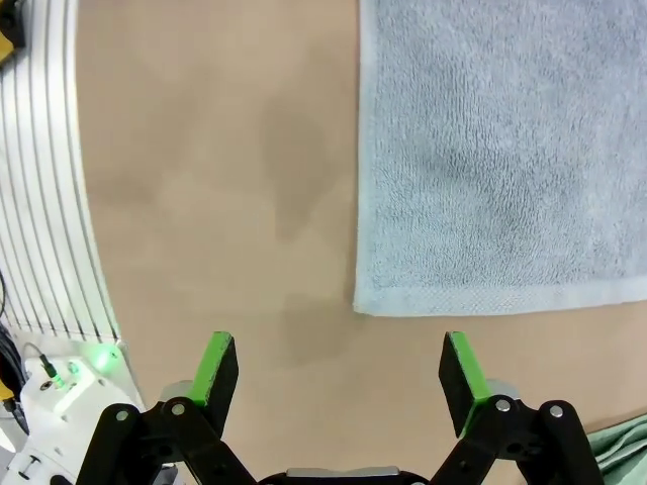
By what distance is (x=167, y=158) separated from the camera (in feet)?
0.552

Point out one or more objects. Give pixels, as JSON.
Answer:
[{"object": "green towel", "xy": [622, 445]}]

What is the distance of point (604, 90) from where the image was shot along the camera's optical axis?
0.451ft

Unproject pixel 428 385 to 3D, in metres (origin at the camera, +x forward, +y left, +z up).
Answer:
(0.210, -0.064, -0.083)

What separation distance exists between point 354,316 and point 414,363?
4.9cm

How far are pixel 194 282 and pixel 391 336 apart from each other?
0.113 m

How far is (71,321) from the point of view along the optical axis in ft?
1.282

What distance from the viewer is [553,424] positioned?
0.279 feet

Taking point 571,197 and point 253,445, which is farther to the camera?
point 253,445

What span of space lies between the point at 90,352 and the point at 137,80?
1.250ft

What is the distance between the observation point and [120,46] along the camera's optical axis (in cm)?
14.7

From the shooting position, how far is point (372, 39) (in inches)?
5.63

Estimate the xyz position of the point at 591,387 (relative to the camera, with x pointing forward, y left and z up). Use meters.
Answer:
(0.208, -0.199, -0.102)

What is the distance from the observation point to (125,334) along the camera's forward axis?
212 mm

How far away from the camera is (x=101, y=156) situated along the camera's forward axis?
0.555ft

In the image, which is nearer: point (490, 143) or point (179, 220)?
point (490, 143)

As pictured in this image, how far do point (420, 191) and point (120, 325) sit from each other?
7.83 inches
